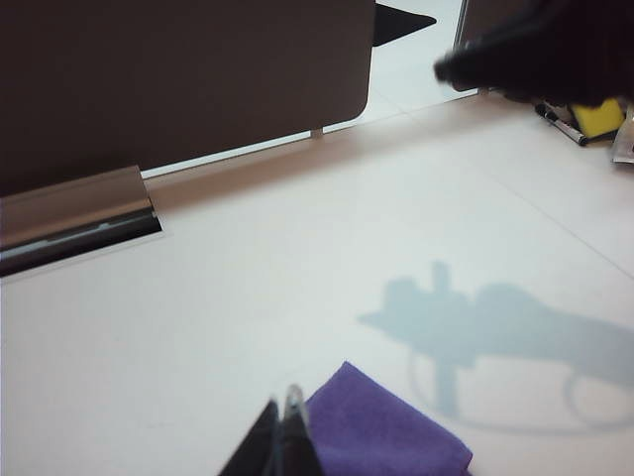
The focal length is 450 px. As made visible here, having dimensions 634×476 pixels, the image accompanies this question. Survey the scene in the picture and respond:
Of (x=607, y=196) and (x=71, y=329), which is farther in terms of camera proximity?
(x=607, y=196)

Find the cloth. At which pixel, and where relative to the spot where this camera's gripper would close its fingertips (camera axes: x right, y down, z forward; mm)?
(386, 435), offset (64, 139, 310)

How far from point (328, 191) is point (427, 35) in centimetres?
76.7

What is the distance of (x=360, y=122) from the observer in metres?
0.88

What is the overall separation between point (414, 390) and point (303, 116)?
19.93 inches

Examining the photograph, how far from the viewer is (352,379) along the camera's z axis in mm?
451

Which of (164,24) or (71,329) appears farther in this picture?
(164,24)

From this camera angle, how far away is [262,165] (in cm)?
77.0

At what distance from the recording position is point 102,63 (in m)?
0.59

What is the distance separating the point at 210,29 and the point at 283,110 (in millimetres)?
177

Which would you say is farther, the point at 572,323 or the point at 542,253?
the point at 542,253

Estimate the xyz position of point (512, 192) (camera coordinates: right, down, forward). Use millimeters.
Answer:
(295, -73, 712)

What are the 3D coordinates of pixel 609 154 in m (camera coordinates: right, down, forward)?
(0.502, -0.150, 0.799)

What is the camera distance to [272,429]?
90mm

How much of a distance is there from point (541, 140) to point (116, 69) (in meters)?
0.71

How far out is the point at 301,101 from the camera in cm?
76.4

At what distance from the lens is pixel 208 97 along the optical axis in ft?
2.24

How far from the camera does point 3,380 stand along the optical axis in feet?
1.53
